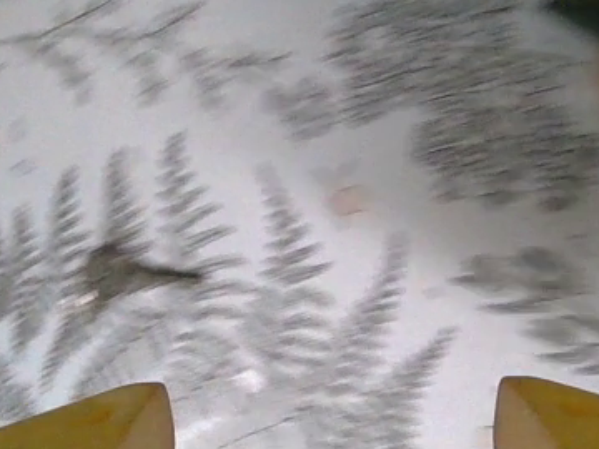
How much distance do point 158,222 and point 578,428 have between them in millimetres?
144

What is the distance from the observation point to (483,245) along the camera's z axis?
0.172 m

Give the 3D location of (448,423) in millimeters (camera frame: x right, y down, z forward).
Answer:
(39, 52, 175)

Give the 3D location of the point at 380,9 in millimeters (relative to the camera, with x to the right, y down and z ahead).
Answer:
(23, -61, 178)

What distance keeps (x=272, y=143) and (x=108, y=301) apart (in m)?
0.069

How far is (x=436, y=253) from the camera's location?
0.175m

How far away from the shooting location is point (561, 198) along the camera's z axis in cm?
16.6

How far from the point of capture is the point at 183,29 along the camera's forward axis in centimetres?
19.4

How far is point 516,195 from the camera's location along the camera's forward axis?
0.555 ft

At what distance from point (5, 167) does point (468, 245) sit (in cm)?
14.6

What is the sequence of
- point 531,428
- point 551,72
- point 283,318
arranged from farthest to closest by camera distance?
point 283,318 > point 551,72 > point 531,428

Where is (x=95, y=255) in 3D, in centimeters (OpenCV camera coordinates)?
(-6.2, 0.9, 20.2)

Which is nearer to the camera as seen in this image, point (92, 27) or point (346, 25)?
point (346, 25)

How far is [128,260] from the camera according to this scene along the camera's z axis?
0.654 feet

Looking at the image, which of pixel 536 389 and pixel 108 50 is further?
pixel 108 50

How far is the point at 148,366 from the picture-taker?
0.648 feet

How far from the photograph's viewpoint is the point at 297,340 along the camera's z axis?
18.5cm

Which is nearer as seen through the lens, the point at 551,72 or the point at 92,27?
the point at 551,72

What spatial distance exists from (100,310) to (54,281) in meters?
0.018

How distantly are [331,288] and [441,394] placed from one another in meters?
0.040

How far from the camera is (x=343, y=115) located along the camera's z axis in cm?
18.1

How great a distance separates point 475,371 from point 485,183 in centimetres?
4.9

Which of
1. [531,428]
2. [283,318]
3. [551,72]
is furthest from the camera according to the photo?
[283,318]
